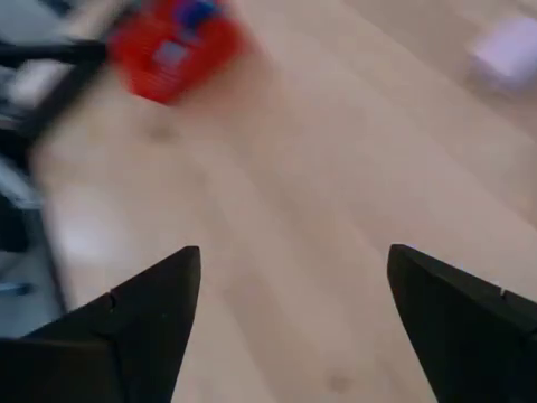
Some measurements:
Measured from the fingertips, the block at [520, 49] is 10 inches away.
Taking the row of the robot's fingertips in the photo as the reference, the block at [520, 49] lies above it.
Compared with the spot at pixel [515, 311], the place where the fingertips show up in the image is higher.
